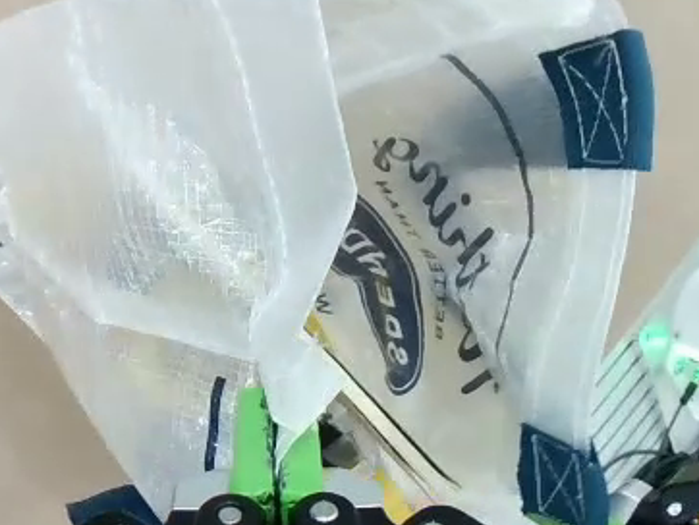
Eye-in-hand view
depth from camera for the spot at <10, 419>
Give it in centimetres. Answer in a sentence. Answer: The camera is 33.3 cm from the spot at <10, 419>.
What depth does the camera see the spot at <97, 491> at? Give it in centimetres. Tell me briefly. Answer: 36.2 cm from the camera.
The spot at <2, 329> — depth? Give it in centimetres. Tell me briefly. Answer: Depth: 32.6 cm.
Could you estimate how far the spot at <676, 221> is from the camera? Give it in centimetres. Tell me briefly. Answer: 59.0 cm.
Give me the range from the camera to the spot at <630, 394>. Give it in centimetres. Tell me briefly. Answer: Somewhere near 80.5 cm.
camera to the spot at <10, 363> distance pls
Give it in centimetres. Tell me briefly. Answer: Maybe 33.0 cm.
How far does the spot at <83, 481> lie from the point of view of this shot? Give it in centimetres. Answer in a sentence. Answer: The depth is 35.9 cm.
